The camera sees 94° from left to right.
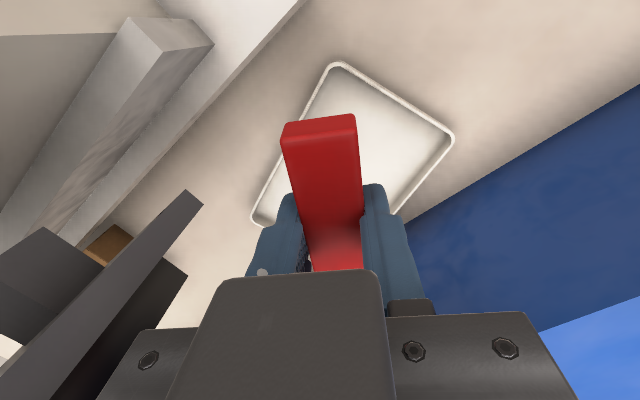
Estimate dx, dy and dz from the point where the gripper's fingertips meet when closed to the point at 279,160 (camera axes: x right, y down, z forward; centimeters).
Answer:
(-4.4, -4.0, 10.4)

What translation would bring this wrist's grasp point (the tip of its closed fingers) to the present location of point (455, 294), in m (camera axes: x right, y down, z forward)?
(0.087, 0.061, 0.052)

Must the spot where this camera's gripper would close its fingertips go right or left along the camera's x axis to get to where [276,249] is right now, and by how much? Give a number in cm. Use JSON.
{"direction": "left", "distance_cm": 2.5}

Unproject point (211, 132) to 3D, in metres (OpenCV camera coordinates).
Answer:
(-0.100, -0.062, 0.275)

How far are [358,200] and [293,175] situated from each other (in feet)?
0.098

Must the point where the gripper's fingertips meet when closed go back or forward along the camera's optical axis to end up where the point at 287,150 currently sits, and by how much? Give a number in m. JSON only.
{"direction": "back", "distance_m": 0.043}

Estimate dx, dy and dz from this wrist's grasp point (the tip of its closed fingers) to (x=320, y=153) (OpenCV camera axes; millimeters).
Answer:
(-8, -24, -43)

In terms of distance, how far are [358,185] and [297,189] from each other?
26 millimetres

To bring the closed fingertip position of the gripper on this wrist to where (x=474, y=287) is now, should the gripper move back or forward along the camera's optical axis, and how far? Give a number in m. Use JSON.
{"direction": "forward", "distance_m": 0.046}

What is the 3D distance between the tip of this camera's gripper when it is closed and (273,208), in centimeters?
16.0

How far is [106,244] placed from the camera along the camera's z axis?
31.6cm

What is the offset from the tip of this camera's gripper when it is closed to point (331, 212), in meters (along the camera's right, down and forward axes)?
(-0.003, 0.000, -0.025)

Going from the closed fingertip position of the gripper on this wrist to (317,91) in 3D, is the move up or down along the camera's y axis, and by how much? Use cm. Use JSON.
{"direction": "up", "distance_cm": 9.0}

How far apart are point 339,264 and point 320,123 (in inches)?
2.87

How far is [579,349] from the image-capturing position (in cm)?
16.4

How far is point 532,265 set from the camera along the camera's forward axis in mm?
187

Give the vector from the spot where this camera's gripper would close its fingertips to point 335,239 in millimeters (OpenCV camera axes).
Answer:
(-1, 13, -16)

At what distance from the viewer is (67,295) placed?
13.9 centimetres

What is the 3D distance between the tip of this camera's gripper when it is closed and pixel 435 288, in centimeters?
12.1

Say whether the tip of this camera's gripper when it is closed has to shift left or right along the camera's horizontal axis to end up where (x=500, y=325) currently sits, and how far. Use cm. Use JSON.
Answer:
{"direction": "right", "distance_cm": 3.0}
